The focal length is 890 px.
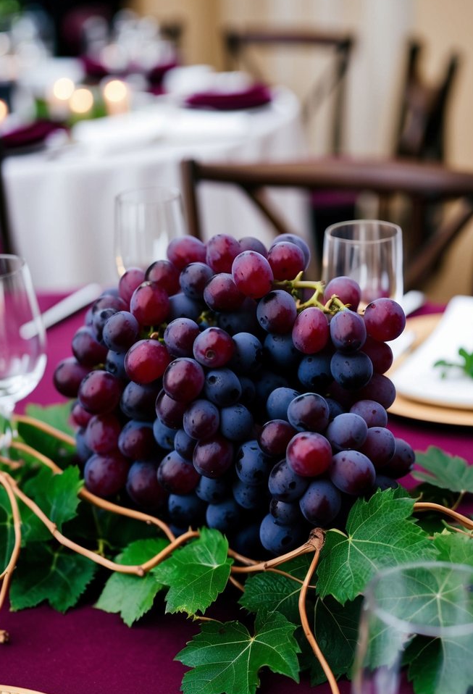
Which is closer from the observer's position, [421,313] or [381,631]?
[381,631]

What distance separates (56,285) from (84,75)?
54.9 inches

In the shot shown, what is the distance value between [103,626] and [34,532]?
0.10 meters

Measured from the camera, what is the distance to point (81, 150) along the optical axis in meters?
2.44

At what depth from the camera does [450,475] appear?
80 cm

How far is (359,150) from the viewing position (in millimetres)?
4907

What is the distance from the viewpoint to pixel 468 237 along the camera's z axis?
14.8ft

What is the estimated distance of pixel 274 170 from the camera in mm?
1794

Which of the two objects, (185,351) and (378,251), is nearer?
(185,351)

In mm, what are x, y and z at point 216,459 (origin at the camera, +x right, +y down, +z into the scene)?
(-14, 83, 657)

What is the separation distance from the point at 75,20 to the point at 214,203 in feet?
7.68

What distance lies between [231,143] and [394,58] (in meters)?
2.44

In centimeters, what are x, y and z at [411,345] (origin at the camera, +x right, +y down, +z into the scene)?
(23, 0, 119)

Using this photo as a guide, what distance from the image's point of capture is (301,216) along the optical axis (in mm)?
3115

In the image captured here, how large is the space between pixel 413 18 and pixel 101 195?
2.78 m

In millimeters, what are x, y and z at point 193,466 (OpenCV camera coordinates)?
(-33, 93, 692)

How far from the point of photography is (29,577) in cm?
76

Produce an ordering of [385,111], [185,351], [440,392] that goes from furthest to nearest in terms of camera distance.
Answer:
[385,111], [440,392], [185,351]

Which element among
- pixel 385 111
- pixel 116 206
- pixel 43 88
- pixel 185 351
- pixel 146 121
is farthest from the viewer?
pixel 385 111

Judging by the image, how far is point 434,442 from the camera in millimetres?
953

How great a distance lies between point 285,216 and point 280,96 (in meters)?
0.49

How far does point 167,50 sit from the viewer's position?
386cm

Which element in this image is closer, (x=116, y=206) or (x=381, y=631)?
(x=381, y=631)
